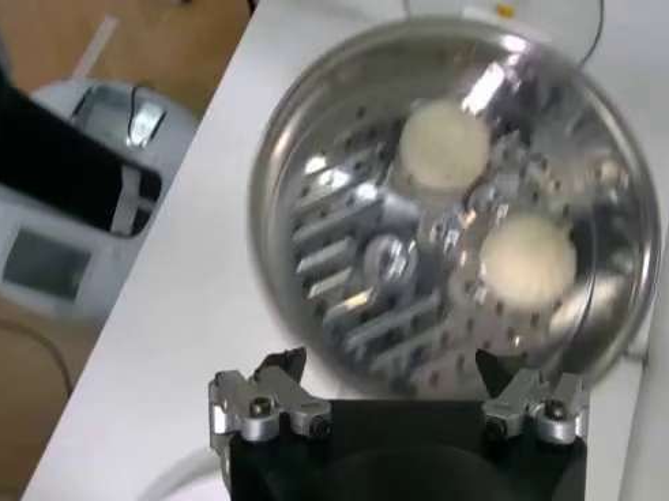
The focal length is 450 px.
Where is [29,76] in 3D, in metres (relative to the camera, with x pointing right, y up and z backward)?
(-0.888, 0.508, -1.376)

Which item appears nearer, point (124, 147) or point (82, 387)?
point (82, 387)

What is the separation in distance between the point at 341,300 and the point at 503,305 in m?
0.137

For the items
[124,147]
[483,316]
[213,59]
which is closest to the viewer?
[483,316]

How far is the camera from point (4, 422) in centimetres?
116.3

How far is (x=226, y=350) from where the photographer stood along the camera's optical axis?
49.8cm

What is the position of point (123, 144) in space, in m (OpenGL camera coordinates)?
(-0.514, 0.258, -1.134)

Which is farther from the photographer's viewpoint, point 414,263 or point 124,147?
point 124,147

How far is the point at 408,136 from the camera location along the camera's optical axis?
1.204ft

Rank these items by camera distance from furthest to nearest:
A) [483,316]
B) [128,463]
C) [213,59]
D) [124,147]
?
[213,59]
[124,147]
[128,463]
[483,316]

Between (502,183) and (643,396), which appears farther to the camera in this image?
(643,396)

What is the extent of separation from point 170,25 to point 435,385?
57.60 inches

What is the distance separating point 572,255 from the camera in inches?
13.14

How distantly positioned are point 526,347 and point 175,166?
959 mm

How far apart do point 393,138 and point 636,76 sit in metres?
0.441

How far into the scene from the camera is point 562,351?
0.350m

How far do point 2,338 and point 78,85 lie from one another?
0.670 meters

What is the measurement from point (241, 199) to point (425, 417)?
42.3cm

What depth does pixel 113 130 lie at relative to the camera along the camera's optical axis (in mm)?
1142

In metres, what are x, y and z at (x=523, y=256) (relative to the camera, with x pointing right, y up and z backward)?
(0.145, -0.005, -0.331)

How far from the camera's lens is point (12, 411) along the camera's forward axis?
46.01 inches

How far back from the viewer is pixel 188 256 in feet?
1.702

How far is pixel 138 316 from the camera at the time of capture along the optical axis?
50.3cm
